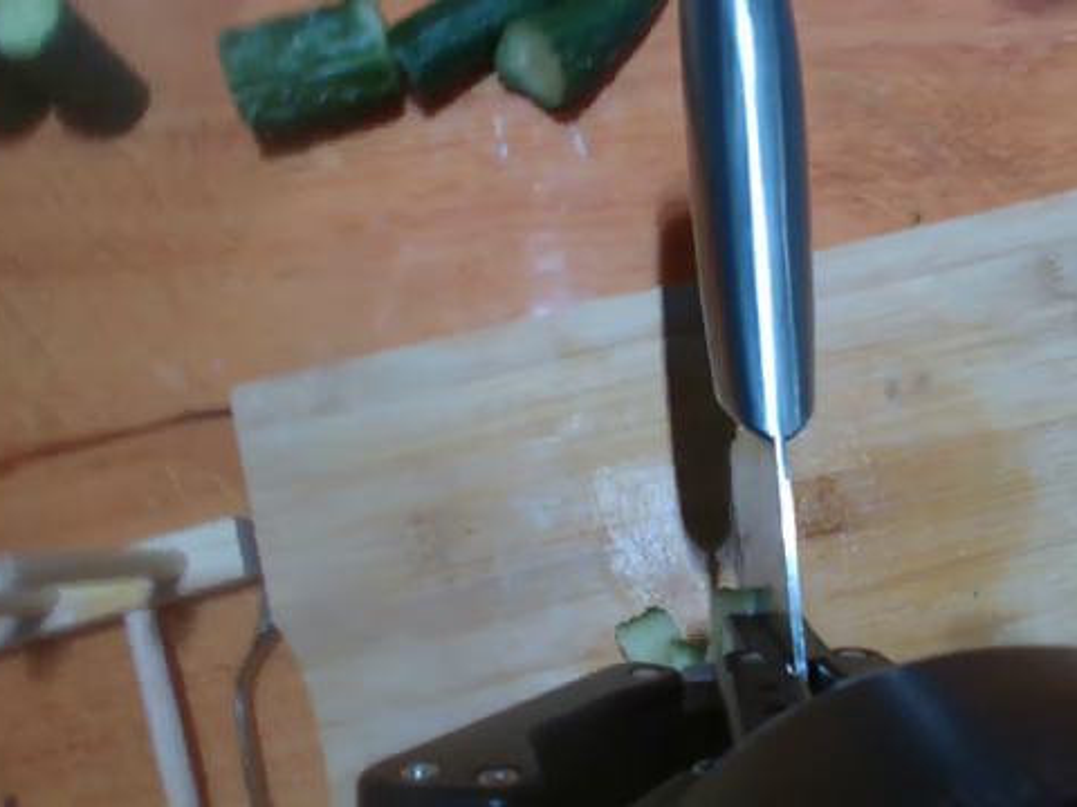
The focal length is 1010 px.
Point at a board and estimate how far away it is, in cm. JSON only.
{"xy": [1044, 469], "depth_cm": 32.2}
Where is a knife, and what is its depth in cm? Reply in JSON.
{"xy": [761, 272], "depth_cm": 17.6}
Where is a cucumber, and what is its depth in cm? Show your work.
Pixel: (313, 75)
Opposite edges: (230, 90), (389, 51)
Apparent size = √((389 - 230)² + (90 - 51)²) = 164 px
True size ≈ 5.3 cm
Depth = focal length · true size / apparent size = 1010 · 5.3 / 164 = 32.6 cm
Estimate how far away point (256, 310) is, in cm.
35.6
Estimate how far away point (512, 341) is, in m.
0.336
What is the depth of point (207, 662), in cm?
34.0
